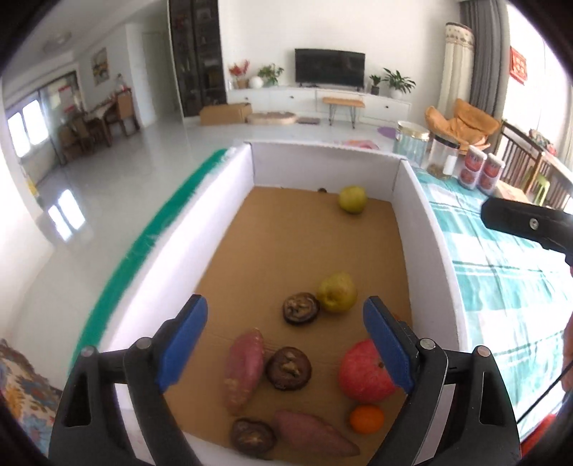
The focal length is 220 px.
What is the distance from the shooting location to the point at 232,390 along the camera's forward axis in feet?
0.55

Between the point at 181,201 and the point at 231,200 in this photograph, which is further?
the point at 181,201

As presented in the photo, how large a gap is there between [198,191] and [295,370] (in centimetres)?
24.5

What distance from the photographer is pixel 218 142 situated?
2.14m

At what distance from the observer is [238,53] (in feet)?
6.91

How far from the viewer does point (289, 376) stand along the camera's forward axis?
0.18m

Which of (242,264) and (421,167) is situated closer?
(242,264)

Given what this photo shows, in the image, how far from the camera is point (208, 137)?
2294 mm

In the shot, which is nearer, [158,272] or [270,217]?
[158,272]

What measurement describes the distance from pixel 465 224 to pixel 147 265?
0.56 metres

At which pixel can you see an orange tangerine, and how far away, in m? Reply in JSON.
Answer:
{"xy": [367, 418], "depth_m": 0.142}

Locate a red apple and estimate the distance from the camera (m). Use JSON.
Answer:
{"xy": [363, 373], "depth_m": 0.151}

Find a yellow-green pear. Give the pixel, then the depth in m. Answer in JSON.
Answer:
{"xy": [353, 199], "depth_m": 0.356}

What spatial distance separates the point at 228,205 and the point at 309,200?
0.493ft

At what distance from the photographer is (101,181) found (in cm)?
190.8

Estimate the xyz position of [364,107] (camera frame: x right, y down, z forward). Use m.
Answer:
(0.981, -1.575, 2.215)

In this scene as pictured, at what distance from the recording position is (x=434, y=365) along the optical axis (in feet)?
0.17

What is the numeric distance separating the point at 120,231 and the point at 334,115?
254.0cm

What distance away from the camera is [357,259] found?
0.31m

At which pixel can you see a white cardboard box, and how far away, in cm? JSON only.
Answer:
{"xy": [236, 172], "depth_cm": 35.7}

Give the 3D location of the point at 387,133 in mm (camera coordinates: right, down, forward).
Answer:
(1209, -1202, 2170)
